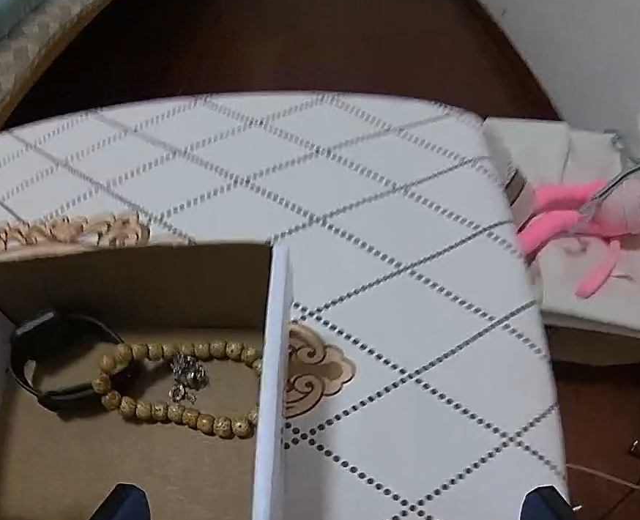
How far into the scene is point <267, 507>, counting from the camera? A rough figure will do. Say it as you would aloud.
Answer: twelve centimetres
Of point <531, 397> and point <117, 130>, which sits deeper in the scene?
Answer: point <117, 130>
Find the depth of point <83, 166>. A rough figure will do. Say it as you would aloud.
Answer: thirty-two centimetres
